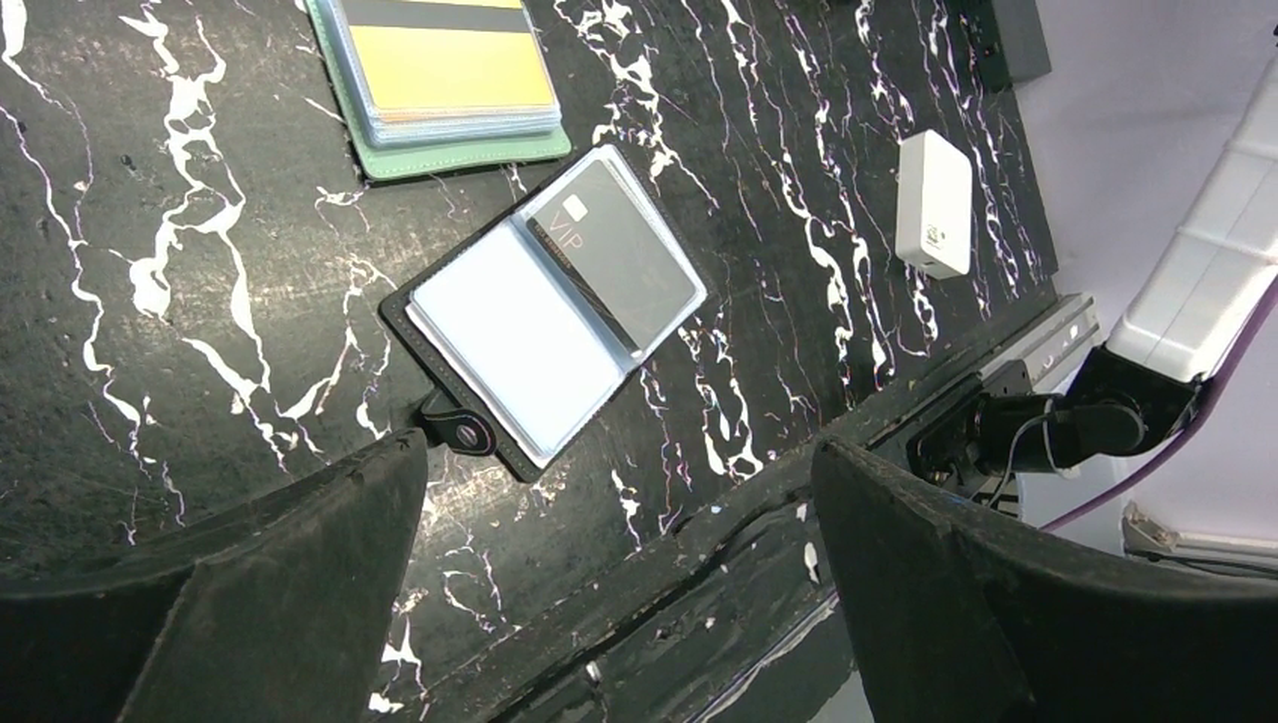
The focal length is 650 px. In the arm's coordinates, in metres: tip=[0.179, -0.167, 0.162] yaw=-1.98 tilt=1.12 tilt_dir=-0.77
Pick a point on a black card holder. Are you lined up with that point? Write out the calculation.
Black card holder: pixel (454, 414)
Where the gripper would land, going straight down: (404, 446)
Offset right in the picture ≈ 0.016 m
Offset up in the picture ≈ 0.013 m
Picture right, in the arm's axes = (cos(yaw), sin(yaw)) = (cos(-1.98), sin(-1.98)) = (-0.398, -0.917)
Picture up, in the arm's axes = (-sin(yaw), cos(yaw)) = (0.917, -0.398)
Move = offset right × picture right + offset up × picture up = 0.016 × (-0.398, -0.917) + 0.013 × (0.917, -0.398) = (0.006, -0.020) m
Target = tip + move = (0.179, -0.167) + (0.006, -0.020) = (0.185, -0.187) m
Distance to move = √(0.006² + (-0.020)²) = 0.021 m
Lined up (within 0.02 m)? 0.021 ≥ 0.02, so no
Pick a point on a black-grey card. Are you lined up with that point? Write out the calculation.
Black-grey card: pixel (593, 229)
Where the gripper would land, going straight down: (404, 446)
Offset right in the picture ≈ 0.079 m
Offset up in the picture ≈ 0.103 m
Picture right, in the arm's axes = (cos(yaw), sin(yaw)) = (cos(-1.98), sin(-1.98)) = (-0.398, -0.917)
Picture up, in the arm's axes = (-sin(yaw), cos(yaw)) = (0.917, -0.398)
Move = offset right × picture right + offset up × picture up = 0.079 × (-0.398, -0.917) + 0.103 × (0.917, -0.398) = (0.063, -0.113) m
Target = tip + move = (0.179, -0.167) + (0.063, -0.113) = (0.242, -0.280) m
Distance to move = √(0.063² + (-0.113)²) = 0.129 m
Lined up (within 0.02 m)? 0.129 ≥ 0.02, so no
